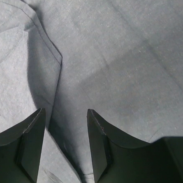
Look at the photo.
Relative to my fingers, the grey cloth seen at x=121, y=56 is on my right.
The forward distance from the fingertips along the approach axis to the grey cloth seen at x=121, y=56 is 50 millimeters.
